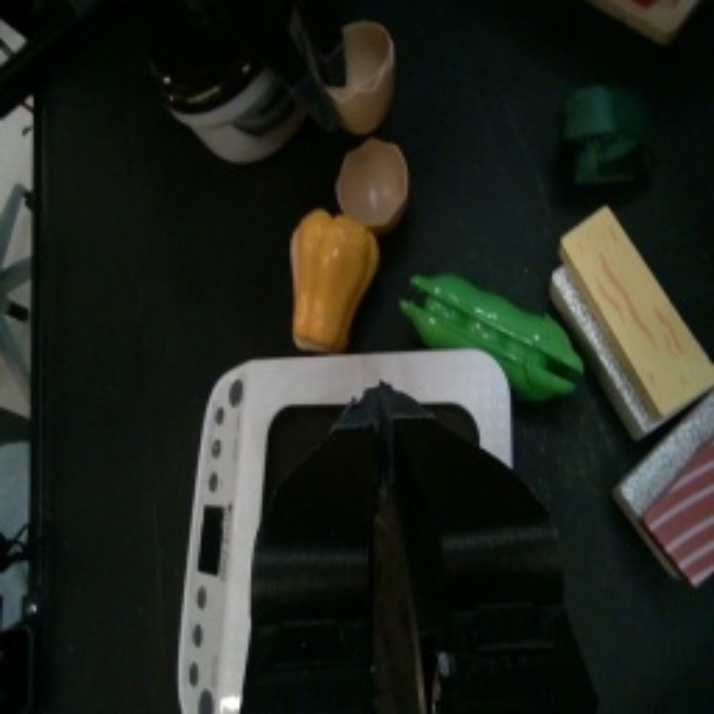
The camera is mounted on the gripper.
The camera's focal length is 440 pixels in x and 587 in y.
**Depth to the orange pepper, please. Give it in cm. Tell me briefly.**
Roughly 24.9 centimetres from the viewpoint.

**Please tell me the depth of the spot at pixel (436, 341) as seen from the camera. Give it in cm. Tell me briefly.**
Somewhere near 23.7 centimetres.

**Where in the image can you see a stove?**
(241, 450)

